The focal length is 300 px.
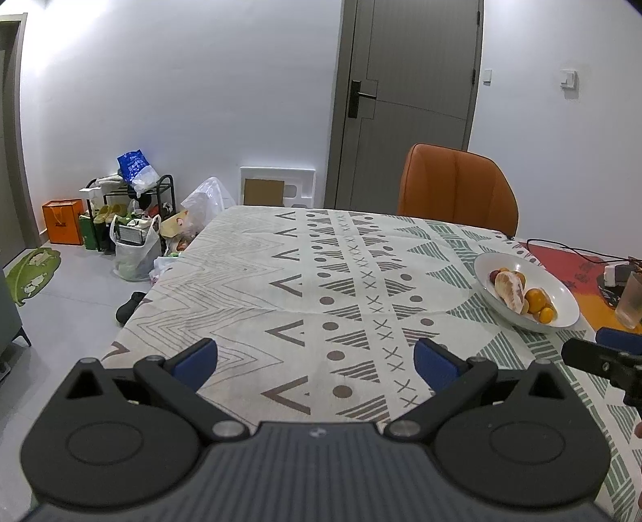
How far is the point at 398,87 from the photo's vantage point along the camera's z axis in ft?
5.045

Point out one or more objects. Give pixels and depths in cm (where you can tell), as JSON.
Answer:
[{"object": "glass", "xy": [634, 300]}, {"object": "shoe rack", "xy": [160, 189], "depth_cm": 164.8}]

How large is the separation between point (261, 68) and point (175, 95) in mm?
559

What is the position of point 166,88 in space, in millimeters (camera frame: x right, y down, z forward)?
(-946, -1073, 1460)

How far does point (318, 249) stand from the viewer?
19.71 inches

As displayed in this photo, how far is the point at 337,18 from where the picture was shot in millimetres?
1318

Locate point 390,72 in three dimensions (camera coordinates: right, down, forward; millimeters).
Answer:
(409, -1109, 1492)

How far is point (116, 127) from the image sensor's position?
153.3cm

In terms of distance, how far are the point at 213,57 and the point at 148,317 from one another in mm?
1728

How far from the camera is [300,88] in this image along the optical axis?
1.539m

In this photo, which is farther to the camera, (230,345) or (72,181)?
(72,181)

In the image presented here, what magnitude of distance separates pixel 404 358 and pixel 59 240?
2.625 m

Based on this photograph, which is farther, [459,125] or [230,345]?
[459,125]

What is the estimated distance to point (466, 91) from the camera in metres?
1.527

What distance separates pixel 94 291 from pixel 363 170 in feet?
5.930

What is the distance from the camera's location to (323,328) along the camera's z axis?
1.119ft

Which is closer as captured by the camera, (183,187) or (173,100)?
(173,100)

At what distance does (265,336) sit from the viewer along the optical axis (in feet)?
1.032
